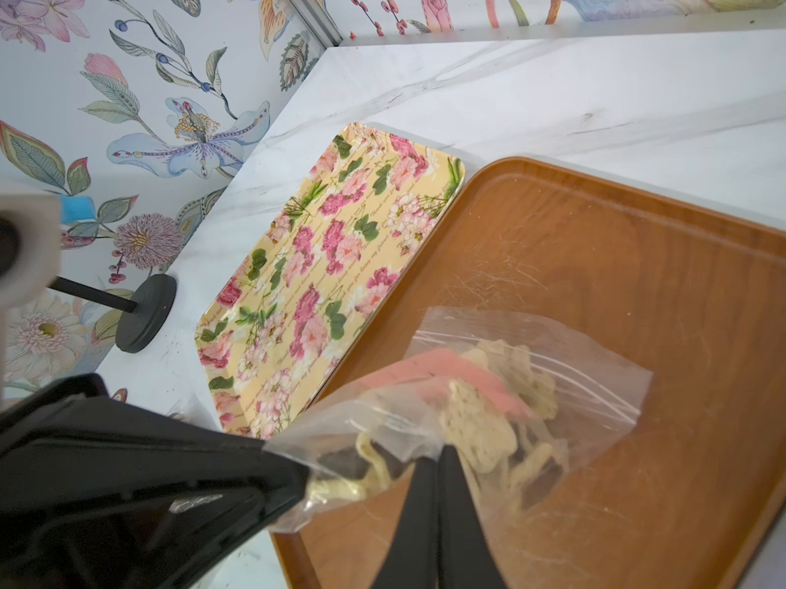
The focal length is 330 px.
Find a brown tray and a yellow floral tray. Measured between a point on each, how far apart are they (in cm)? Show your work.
Brown tray: pixel (731, 305), depth ≈ 16.1 cm
Yellow floral tray: pixel (283, 322), depth ≈ 32.3 cm
Offset across the image ≈ 29.6 cm
Depth offset = 32.3 - 16.1 = 16.2 cm
Total distance = √(offset across the image² + depth offset²) = √(29.6² + 16.2²) = 33.7 cm
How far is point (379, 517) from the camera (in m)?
0.203
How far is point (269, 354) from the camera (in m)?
0.315
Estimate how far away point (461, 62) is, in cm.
35.7
